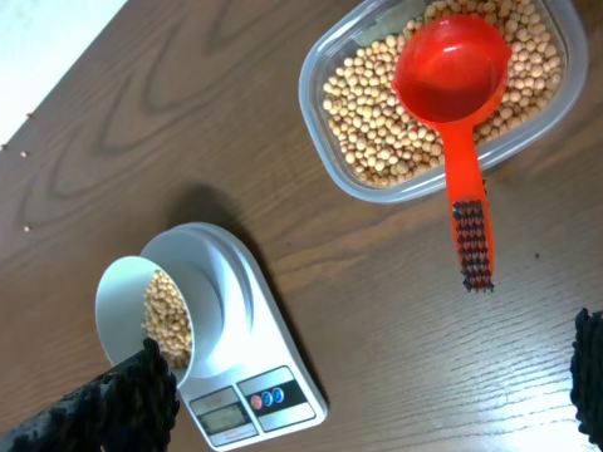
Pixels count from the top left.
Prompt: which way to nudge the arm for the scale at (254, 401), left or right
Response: left

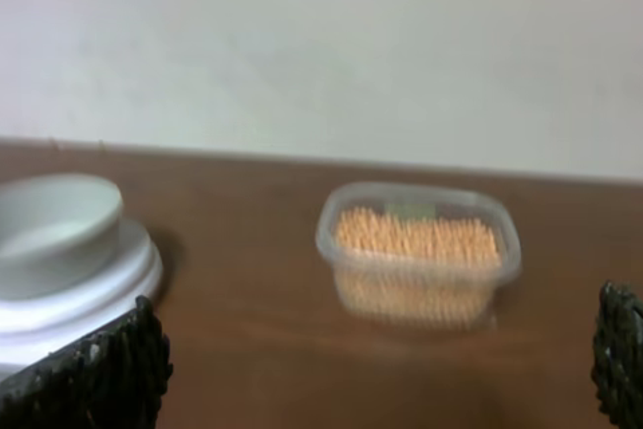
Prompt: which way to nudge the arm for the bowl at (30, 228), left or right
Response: left

